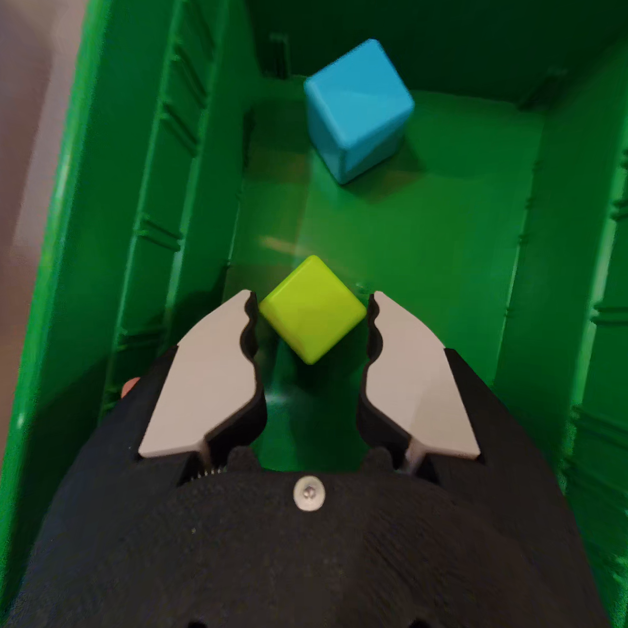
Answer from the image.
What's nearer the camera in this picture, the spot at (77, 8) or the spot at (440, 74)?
The spot at (440, 74).

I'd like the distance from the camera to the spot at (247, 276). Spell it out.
Eighteen centimetres.

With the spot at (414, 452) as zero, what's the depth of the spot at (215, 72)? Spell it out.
Seven centimetres.

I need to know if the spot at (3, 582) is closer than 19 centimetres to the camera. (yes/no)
Yes.

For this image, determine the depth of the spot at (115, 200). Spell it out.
Nine centimetres.

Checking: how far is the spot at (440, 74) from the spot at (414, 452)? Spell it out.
Twenty-one centimetres.

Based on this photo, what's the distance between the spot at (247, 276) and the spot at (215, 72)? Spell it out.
Ten centimetres.

